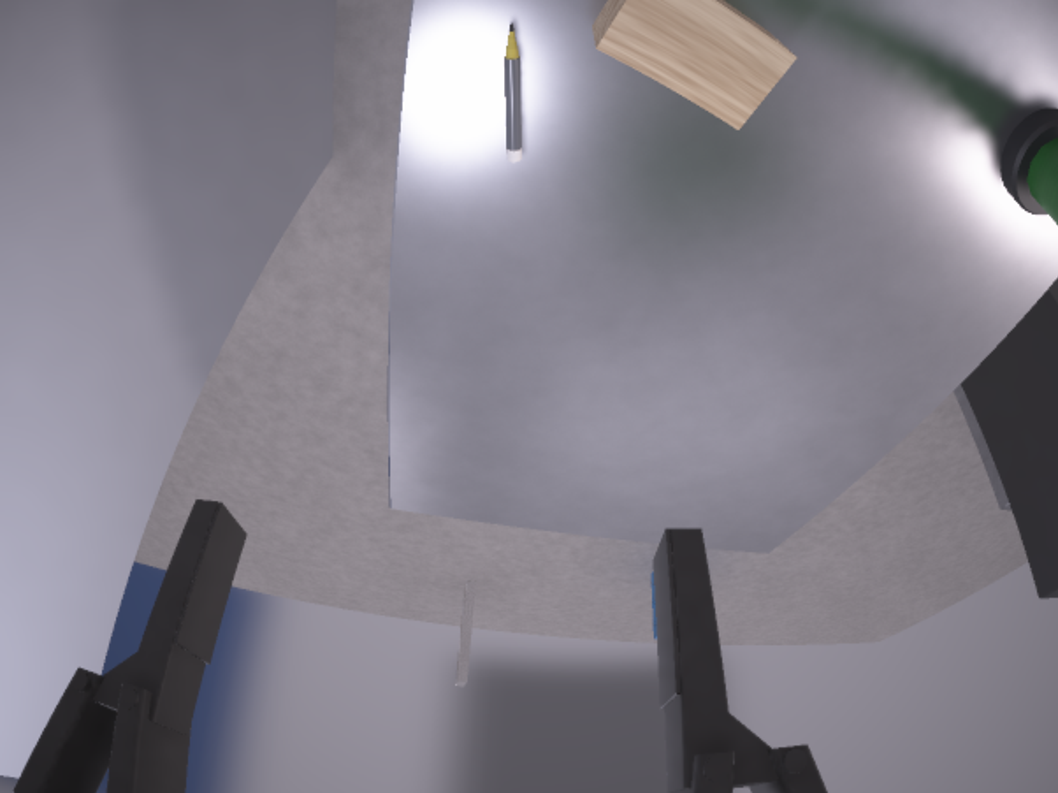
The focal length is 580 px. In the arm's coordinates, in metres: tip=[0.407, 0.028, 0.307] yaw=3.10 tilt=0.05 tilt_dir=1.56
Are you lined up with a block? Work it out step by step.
Block: pixel (696, 51)
Spot straight below the gripper: (517, 69)
Offset right in the image ~ 0.096 m
Offset up in the image ~ 0.031 m
Image right, in the arm's axes = (cos(yaw), sin(yaw)) = (cos(3.10), sin(3.10)) = (-0.999, 0.042)
Image up, in the arm's axes = (-sin(yaw), cos(yaw)) = (-0.042, -0.999)
Move = offset right * image right + offset up * image up = 0.096 * (-0.999, 0.042) + 0.031 * (-0.042, -0.999) = (-0.097, -0.027) m
Target = tip + move = (0.407, 0.028) + (-0.097, -0.027) = (0.310, 0.001) m
Distance to move = sqrt((-0.097)**2 + (-0.027)**2) = 0.101 m
Lined up (within 0.02 m)? 0.101 >= 0.02, so no
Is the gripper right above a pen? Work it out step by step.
Pen: pixel (512, 99)
Spot straight below the gripper: (517, 69)
Offset right in the image ~ -0.003 m
Offset up in the image ~ -0.019 m
Image right, in the arm's axes = (cos(yaw), sin(yaw)) = (cos(3.10), sin(3.10)) = (-0.999, 0.042)
Image up, in the arm's axes = (-sin(yaw), cos(yaw)) = (-0.042, -0.999)
Move = offset right * image right + offset up * image up = -0.003 * (-0.999, 0.042) + (-0.019) * (-0.042, -0.999) = (0.004, 0.019) m
Target = tip + move = (0.407, 0.028) + (0.004, 0.019) = (0.411, 0.047) m
Distance to move = sqrt(0.004**2 + 0.019**2) = 0.019 m
Lined up (within 0.02 m)? 0.019 < 0.02, so yes
